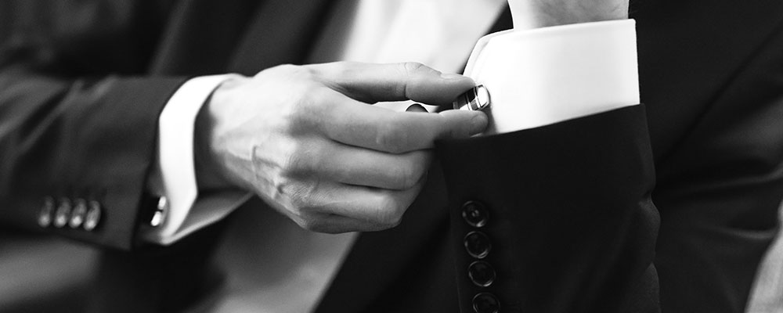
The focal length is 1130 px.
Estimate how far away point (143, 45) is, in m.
0.910
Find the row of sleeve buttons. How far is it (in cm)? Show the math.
Pixel: (70, 214)
Edges: (38, 213), (101, 214)
Span in pixels = sqrt((101 - 38)**2 + (214 - 213)**2) = 63 px
Physical span ~ 4.3 cm
Distance from the camera = focal length * physical span / span in pixels = 1130 * 4.3 / 63 = 77.1 cm
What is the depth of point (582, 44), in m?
0.550
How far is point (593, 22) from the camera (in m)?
0.555
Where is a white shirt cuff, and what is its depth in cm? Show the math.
Pixel: (556, 73)
Edges: (476, 82), (636, 60)
Span in pixels = sqrt((636 - 476)**2 + (82 - 60)**2) = 162 px
Physical span ~ 8.0 cm
Distance from the camera = focal length * physical span / span in pixels = 1130 * 8.0 / 162 = 55.8 cm
